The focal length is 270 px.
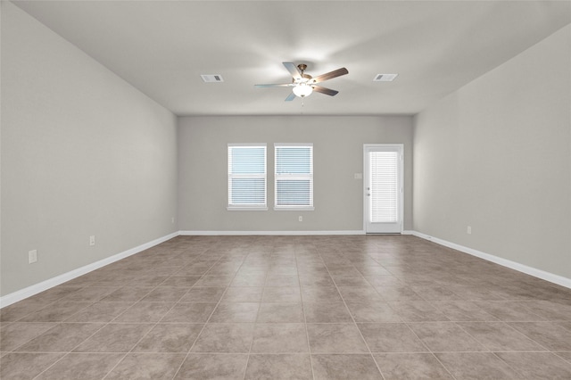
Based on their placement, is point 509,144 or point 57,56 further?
point 509,144

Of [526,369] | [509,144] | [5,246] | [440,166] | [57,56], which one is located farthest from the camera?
[440,166]

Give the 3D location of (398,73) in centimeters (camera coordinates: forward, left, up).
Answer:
(404, -169, 174)

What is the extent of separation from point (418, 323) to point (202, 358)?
5.19 ft

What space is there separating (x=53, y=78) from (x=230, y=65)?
2.01 meters

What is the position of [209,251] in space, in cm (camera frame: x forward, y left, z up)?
(462, 130, -106)

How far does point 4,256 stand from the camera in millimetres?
2410

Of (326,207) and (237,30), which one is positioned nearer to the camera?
(237,30)

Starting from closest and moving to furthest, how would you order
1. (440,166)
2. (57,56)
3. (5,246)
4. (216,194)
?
1. (5,246)
2. (57,56)
3. (440,166)
4. (216,194)

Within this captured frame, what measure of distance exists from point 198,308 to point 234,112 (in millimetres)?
4617

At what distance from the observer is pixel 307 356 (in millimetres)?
1668

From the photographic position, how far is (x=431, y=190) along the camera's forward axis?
559 centimetres

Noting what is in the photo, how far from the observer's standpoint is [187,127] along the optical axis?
6363 millimetres

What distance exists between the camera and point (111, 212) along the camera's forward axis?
394 cm

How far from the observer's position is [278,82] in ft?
14.4

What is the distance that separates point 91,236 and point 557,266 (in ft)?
18.2

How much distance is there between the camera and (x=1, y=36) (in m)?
2.42

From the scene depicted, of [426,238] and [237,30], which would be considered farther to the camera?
[426,238]

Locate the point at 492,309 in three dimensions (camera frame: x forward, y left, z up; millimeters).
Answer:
(2314, -1767, -1027)

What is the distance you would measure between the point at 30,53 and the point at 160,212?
10.9 ft

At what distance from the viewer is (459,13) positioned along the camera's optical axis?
105 inches

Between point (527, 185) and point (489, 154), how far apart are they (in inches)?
31.4

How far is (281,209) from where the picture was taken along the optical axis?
6.34 m
